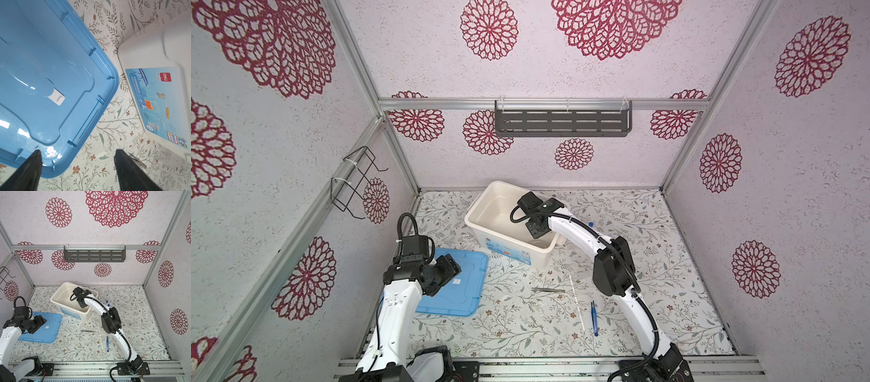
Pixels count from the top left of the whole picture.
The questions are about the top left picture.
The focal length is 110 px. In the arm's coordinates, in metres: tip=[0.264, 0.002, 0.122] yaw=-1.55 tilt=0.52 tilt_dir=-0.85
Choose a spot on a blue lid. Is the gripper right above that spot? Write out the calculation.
Blue lid: at (2, 66)
Going straight down, the gripper lands at: (53, 115)
Error right in the image ≈ -0.071 m
Error up in the image ≈ 0.081 m
Image right, in the arm's axes = (cos(yaw), sin(yaw)) = (cos(-1.55), sin(-1.55)) = (0.021, -1.000)
Image up, in the arm's axes = (-sin(yaw), cos(yaw)) = (1.000, 0.021)
Move = error right × image right + error up × image up = -0.071 × (0.021, -1.000) + 0.081 × (1.000, 0.021) = (0.080, 0.073) m
New position = tip + move = (0.264, 0.002) + (0.080, 0.073) = (0.344, 0.075) m
Length of the move = √(0.080² + 0.073²) = 0.108 m
Lined up (within 0.02 m)? 0.108 ≥ 0.02, so no
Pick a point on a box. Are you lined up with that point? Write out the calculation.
Box: at (157, 106)
Going straight down, the gripper lands at: (53, 115)
Error right in the image ≈ 0.200 m
Error up in the image ≈ 0.011 m
Image right, in the arm's axes = (cos(yaw), sin(yaw)) = (cos(-1.55), sin(-1.55)) = (0.021, -1.000)
Image up, in the arm's axes = (-sin(yaw), cos(yaw)) = (1.000, 0.021)
Move = error right × image right + error up × image up = 0.200 × (0.021, -1.000) + 0.011 × (1.000, 0.021) = (0.015, -0.200) m
New position = tip + move = (0.264, 0.002) + (0.015, -0.200) = (0.279, -0.198) m
Length of the move = √(0.015² + (-0.200)²) = 0.201 m
Lined up (within 0.02 m)? 0.201 ≥ 0.02, so no
